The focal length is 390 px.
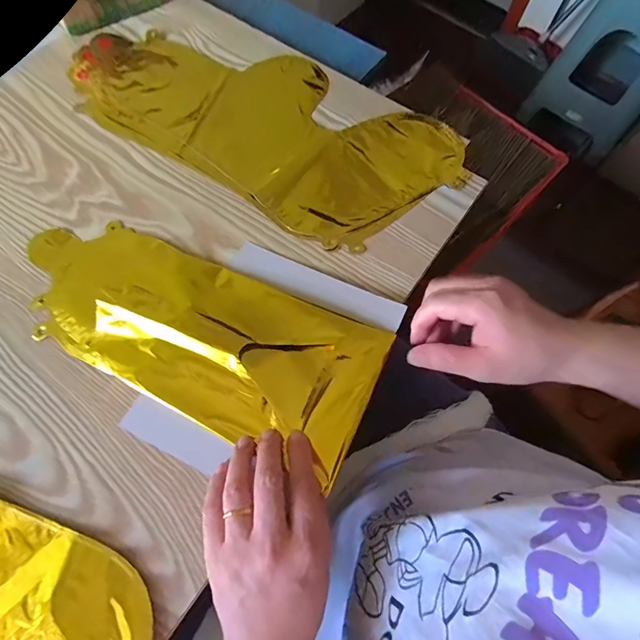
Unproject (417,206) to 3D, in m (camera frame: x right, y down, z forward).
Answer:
(0.102, -0.117, 0.401)

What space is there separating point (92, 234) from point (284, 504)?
0.998ft

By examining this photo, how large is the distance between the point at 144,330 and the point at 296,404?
13.8 cm

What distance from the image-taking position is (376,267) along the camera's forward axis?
0.369m

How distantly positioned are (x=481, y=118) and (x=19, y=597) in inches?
39.11

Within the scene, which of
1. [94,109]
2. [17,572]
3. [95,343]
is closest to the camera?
[17,572]

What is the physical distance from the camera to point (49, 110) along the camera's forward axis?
0.439 m

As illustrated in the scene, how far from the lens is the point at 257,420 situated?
1.002 feet

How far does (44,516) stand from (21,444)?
0.059m

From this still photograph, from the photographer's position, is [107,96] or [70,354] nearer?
[70,354]

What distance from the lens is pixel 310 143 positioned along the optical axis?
1.408 ft

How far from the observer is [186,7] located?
52.4 centimetres

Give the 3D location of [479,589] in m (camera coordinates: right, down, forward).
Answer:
(0.082, 0.139, 0.198)

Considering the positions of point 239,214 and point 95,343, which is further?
point 239,214

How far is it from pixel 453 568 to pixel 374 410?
0.297 meters

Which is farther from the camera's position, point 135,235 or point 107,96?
point 107,96

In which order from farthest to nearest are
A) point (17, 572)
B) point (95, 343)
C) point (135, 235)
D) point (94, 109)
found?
point (94, 109) > point (135, 235) > point (95, 343) > point (17, 572)

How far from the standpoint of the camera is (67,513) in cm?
27.9

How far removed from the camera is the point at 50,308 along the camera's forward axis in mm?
340

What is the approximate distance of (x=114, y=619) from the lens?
0.255 metres

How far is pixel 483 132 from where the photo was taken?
84.7 centimetres

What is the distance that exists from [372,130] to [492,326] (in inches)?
11.06

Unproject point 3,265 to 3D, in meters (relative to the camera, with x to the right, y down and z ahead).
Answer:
(-0.286, -0.049, 0.358)
